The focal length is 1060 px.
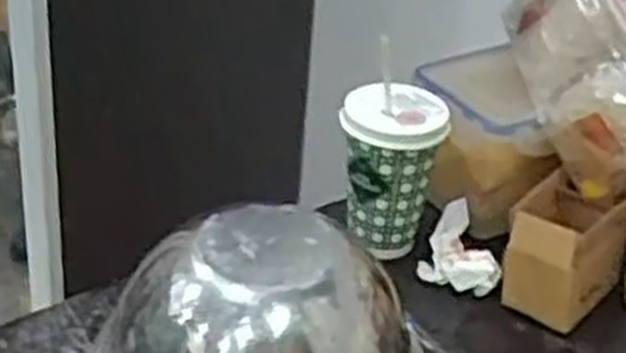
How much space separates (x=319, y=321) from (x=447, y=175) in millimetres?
242

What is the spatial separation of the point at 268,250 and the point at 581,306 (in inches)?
11.24

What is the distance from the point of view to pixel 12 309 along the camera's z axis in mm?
2097

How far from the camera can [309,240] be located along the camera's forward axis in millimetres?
777

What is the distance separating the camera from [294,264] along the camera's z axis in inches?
29.89

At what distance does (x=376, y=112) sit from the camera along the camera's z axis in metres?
0.89

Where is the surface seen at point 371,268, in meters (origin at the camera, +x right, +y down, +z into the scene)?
(0.046, 0.072, 0.843)

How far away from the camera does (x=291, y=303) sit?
2.443 ft

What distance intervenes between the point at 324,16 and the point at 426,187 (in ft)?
1.89

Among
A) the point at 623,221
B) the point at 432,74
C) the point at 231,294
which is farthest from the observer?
the point at 432,74

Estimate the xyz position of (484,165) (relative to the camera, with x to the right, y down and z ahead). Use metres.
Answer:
(0.150, -0.010, 0.942)

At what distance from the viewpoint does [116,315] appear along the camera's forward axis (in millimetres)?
850

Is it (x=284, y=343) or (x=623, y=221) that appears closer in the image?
(x=284, y=343)

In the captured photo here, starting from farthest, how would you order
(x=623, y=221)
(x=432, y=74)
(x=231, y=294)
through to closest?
(x=432, y=74) → (x=623, y=221) → (x=231, y=294)

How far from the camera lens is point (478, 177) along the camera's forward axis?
0.95m

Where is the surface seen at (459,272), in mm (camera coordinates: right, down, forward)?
(125, 82, 920)

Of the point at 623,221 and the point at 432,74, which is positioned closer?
the point at 623,221

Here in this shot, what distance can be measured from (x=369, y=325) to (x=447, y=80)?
275 millimetres

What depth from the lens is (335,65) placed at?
155.8cm

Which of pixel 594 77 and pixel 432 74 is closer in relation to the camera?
pixel 594 77

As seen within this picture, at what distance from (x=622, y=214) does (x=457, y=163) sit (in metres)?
0.14

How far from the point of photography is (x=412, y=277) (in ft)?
3.05

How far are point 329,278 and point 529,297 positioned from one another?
0.20 metres
